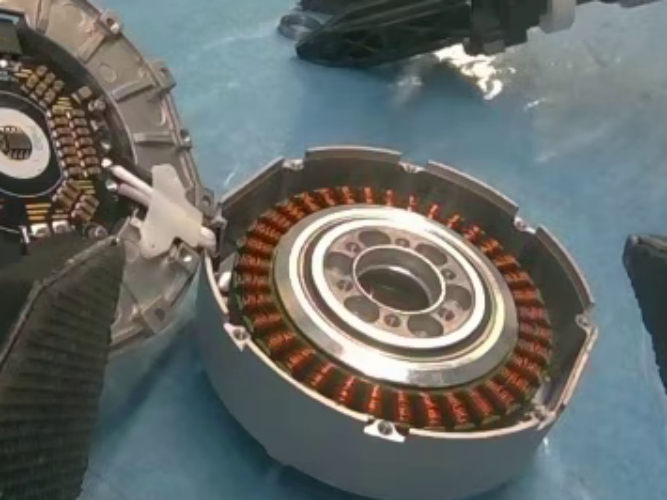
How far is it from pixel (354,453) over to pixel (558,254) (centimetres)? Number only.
8.0

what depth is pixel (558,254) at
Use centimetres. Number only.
19.3

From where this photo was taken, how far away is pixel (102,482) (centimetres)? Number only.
15.0

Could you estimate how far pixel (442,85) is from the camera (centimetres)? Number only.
31.8

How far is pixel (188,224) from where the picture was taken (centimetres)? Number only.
16.3

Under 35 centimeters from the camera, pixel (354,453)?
yes

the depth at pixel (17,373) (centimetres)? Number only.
6.8

